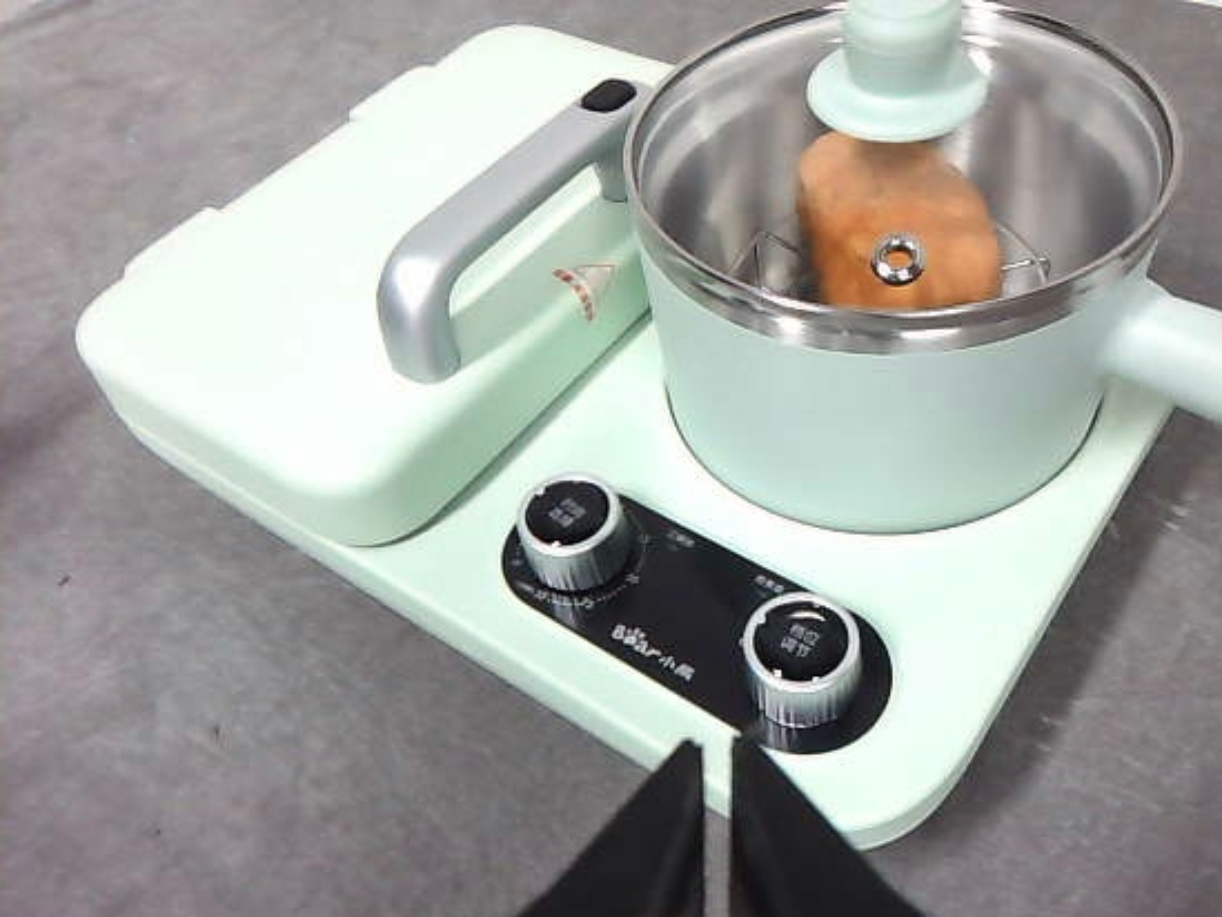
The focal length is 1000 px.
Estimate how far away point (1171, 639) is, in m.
0.353
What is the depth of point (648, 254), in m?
0.291
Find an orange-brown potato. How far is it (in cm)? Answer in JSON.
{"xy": [864, 190], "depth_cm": 29.4}
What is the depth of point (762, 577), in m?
0.314
